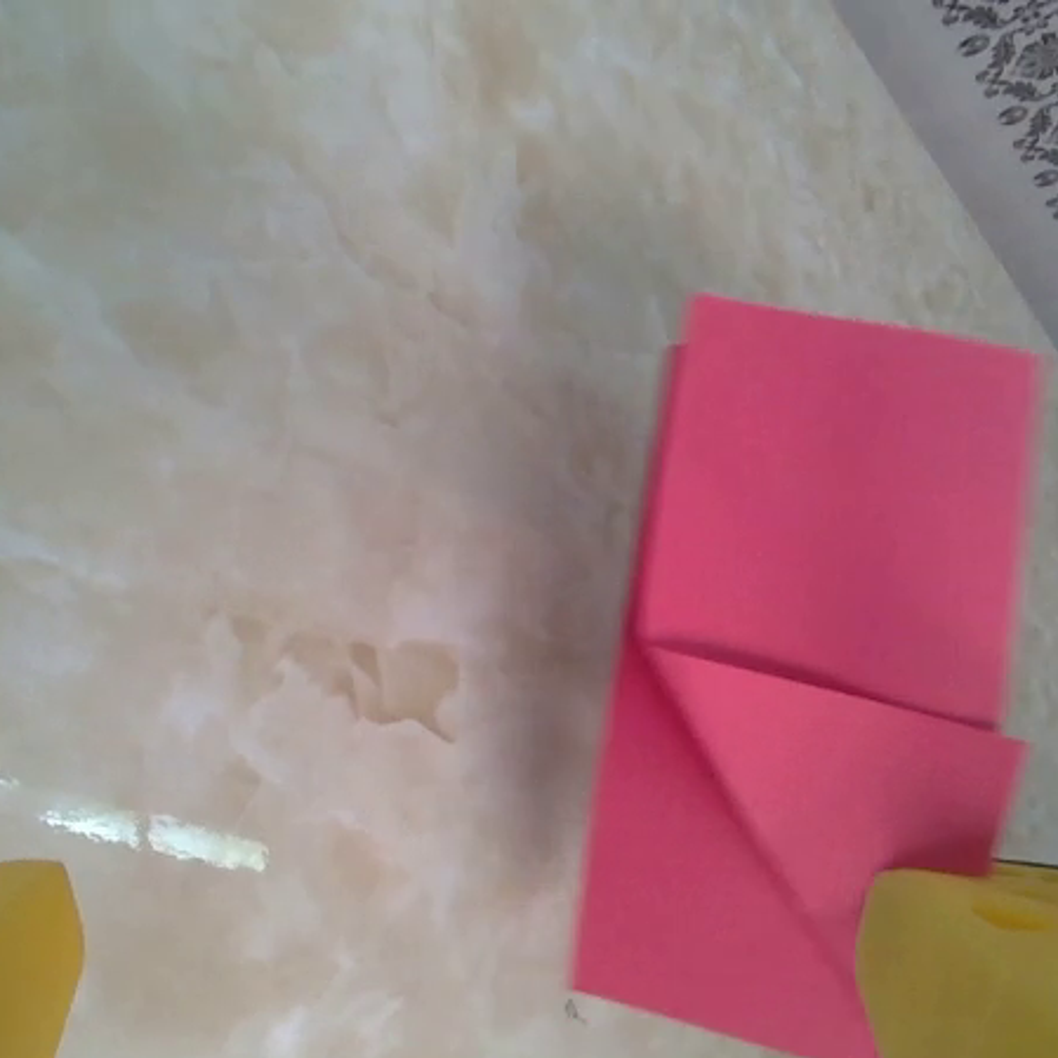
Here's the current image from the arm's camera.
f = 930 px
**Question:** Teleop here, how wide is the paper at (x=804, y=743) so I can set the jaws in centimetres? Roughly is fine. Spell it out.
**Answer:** nine centimetres

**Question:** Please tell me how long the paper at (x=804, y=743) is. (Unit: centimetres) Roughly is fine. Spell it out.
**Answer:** seventeen centimetres

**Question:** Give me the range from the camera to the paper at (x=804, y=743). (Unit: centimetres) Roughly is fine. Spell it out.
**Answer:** twenty-one centimetres

